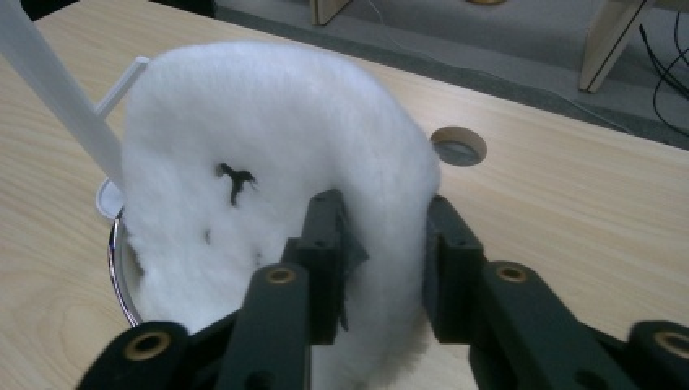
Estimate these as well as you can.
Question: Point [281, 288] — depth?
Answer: 64 mm.

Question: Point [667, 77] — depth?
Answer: 1389 mm.

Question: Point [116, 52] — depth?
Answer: 408 mm.

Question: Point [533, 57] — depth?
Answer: 1546 mm.

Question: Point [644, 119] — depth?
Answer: 1289 mm.

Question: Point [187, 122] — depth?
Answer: 124 mm.

